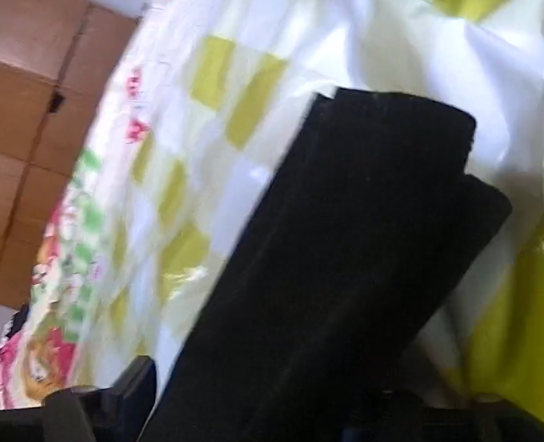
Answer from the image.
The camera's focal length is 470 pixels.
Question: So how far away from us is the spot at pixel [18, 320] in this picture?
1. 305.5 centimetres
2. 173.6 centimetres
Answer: 2

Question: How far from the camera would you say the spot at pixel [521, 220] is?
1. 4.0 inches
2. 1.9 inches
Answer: 1

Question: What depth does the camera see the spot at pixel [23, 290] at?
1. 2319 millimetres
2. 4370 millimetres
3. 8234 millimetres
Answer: 1

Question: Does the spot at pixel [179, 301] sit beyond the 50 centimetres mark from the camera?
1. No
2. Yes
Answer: 1

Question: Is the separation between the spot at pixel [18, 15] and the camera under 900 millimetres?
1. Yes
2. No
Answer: 2

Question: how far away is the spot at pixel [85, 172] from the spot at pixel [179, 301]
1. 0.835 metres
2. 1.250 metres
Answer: 1

